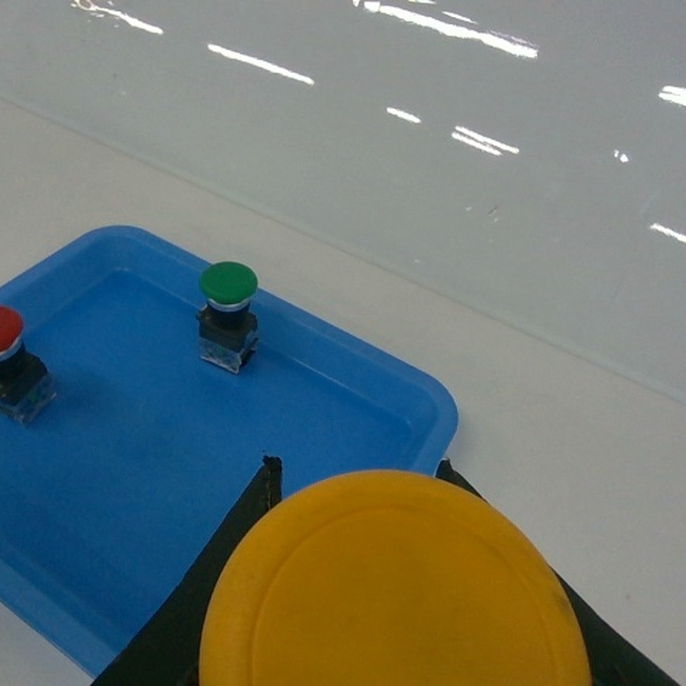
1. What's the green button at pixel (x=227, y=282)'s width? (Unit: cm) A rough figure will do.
4
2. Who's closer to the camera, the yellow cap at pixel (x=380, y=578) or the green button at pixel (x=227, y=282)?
yellow cap
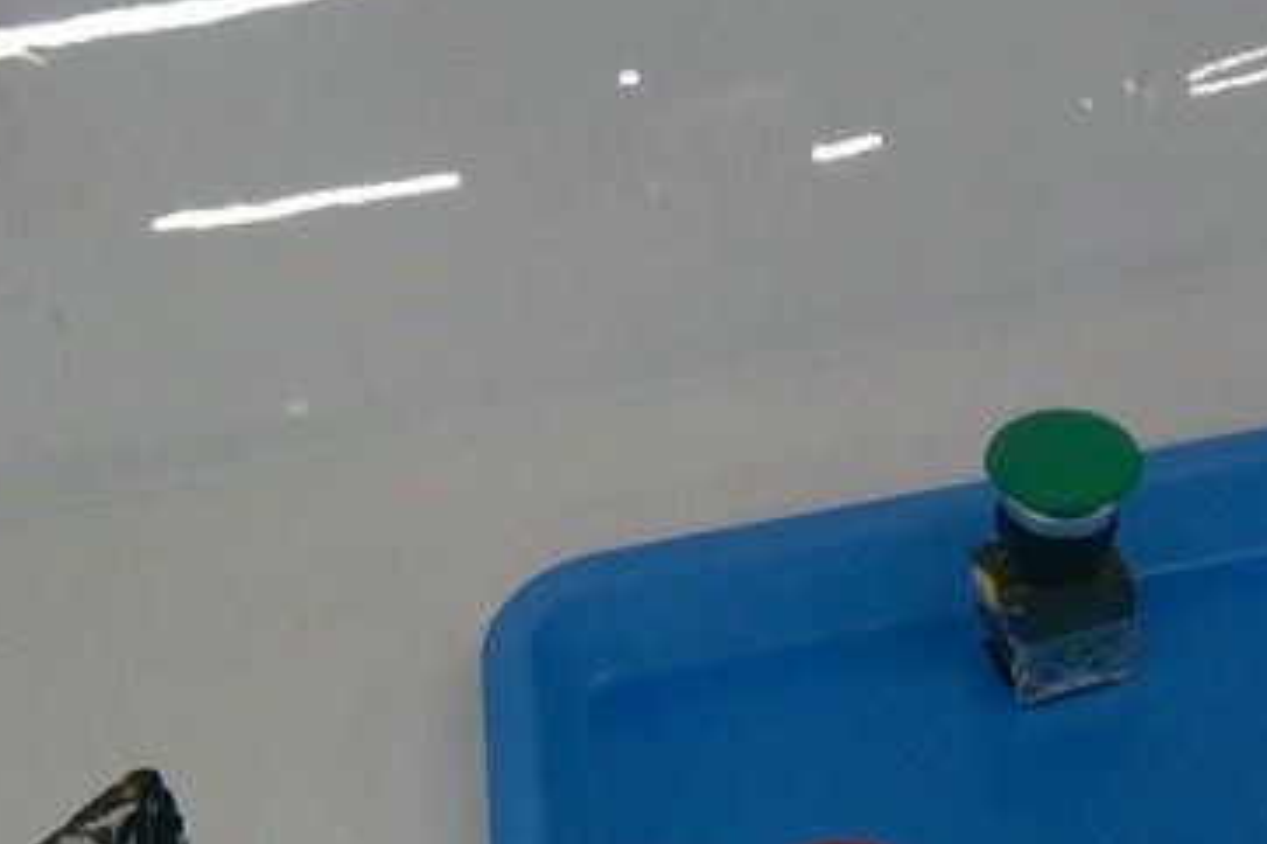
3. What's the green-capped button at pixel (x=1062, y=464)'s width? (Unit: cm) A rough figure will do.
4
